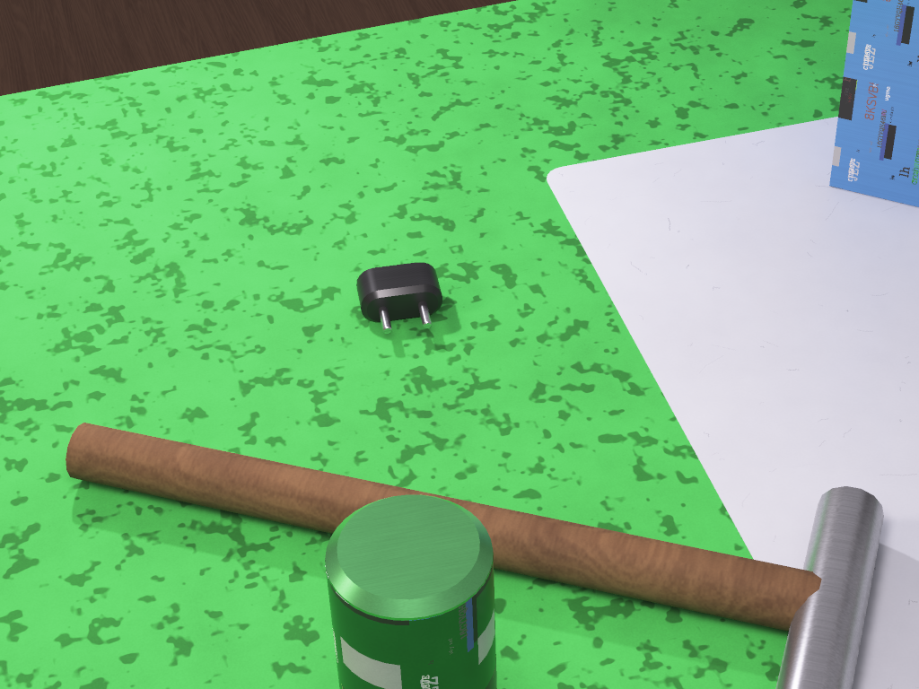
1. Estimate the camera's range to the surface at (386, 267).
0.850m.
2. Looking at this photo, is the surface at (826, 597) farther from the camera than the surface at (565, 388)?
Nope.
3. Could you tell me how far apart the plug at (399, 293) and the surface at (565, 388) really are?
0.093m.
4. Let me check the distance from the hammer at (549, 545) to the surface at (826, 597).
0.109m.
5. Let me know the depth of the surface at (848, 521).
0.703m.
